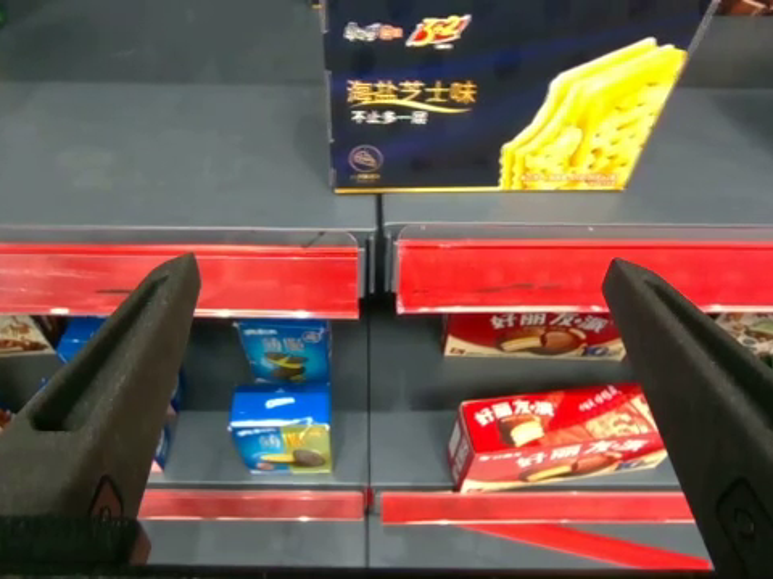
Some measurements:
Which way the waffle box at x=496, y=95 moves to reach the dark blue cracker box at x=279, y=425, left or right in the image: left.
the waffle box at x=496, y=95 is the destination; in depth from the camera, the dark blue cracker box at x=279, y=425 goes closer
Toward the dark blue cracker box at x=279, y=425, the waffle box at x=496, y=95 must move in the image in this vertical direction: down.
